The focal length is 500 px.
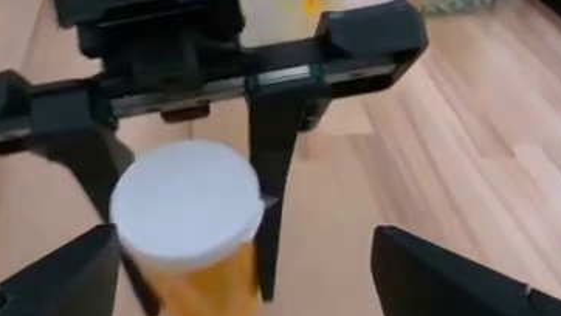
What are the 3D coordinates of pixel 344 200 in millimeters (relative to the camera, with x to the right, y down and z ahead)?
(40, 28, 337)

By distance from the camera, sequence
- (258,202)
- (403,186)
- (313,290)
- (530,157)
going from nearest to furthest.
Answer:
(258,202), (313,290), (403,186), (530,157)

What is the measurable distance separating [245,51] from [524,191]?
0.26m

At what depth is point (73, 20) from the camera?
5.06 inches

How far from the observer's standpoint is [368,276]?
0.30 metres

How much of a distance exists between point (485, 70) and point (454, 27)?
7.7 cm

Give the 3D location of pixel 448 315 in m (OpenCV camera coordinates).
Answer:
(0.026, 0.025, 0.084)

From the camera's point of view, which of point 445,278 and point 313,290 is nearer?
point 445,278

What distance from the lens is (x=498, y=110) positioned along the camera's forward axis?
17.01 inches

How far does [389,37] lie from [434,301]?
0.379 feet

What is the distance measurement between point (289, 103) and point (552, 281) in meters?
0.22

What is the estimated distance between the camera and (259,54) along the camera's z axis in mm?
193

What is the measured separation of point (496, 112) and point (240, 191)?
0.33 m

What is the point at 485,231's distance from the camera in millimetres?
335

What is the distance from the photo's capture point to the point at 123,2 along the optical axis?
12.9 cm

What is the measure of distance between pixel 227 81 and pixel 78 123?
0.190 ft

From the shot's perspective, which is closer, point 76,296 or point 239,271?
point 76,296

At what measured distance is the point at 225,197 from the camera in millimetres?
155

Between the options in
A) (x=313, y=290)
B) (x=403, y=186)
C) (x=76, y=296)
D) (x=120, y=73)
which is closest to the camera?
(x=76, y=296)

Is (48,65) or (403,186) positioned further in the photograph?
(48,65)

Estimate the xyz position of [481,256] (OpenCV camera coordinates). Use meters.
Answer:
(0.118, 0.059, 0.320)

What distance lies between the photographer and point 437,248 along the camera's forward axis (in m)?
0.10

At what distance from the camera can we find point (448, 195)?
35.4 centimetres
